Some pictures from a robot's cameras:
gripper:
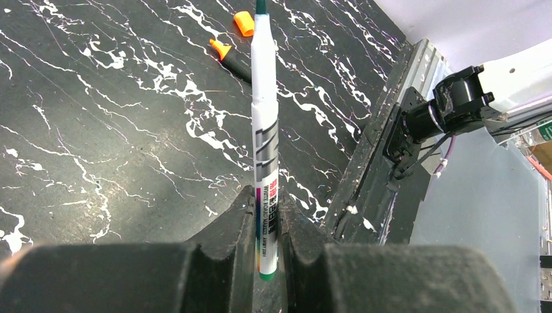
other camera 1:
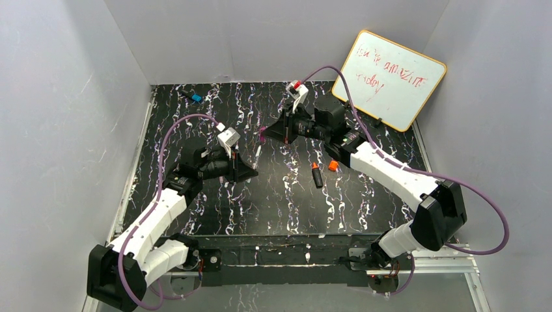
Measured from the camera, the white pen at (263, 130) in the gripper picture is 10 cm away.
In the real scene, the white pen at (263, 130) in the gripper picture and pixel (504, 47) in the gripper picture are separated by 76 cm, point to point.
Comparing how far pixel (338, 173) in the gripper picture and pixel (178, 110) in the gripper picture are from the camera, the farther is pixel (338, 173) in the gripper picture.
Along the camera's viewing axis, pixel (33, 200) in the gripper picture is 24 cm out.
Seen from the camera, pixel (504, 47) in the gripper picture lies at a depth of 61 cm.
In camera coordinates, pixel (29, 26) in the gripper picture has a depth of 28 cm.
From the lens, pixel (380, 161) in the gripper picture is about 47 cm away.
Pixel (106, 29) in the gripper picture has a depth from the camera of 32 cm.
